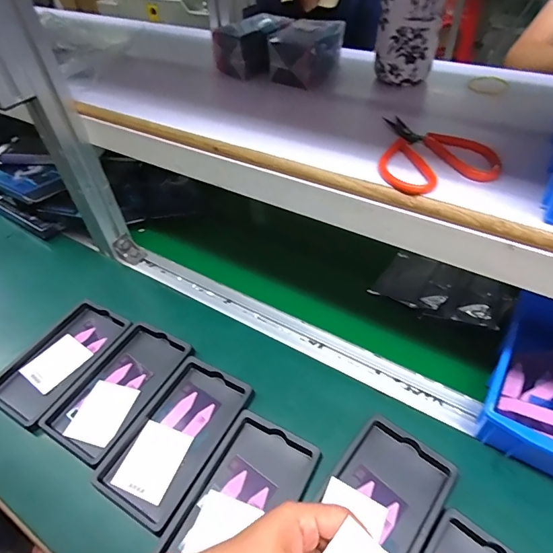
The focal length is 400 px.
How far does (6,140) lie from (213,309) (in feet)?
1.77

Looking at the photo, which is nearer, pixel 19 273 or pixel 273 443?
pixel 273 443

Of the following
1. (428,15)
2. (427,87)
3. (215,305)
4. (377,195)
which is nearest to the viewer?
(377,195)

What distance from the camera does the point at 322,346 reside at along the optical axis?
0.50 m

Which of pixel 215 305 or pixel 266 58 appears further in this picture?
pixel 215 305

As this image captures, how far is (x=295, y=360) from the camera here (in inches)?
19.32

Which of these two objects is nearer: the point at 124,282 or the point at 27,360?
the point at 27,360

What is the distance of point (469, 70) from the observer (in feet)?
1.49

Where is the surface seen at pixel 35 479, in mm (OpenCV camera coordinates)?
(-252, 213, 423)

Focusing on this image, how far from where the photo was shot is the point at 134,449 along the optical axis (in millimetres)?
417

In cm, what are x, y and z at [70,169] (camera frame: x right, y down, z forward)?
(-25.6, -13.2, 50.1)

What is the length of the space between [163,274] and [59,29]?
0.46m

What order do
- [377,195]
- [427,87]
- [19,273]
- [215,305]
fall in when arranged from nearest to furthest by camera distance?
1. [377,195]
2. [427,87]
3. [215,305]
4. [19,273]

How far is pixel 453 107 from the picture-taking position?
17.80 inches

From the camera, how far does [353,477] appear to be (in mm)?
384

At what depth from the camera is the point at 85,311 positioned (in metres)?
0.55

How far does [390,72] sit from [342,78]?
0.209 ft

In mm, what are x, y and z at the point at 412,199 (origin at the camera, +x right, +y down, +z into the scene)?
(109, -62, 323)

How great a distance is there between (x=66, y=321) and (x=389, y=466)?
0.43 metres

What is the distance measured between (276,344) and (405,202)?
0.25 m

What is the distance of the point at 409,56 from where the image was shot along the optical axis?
43.3 centimetres

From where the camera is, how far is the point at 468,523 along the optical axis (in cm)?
34.6

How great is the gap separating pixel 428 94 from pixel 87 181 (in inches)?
16.81
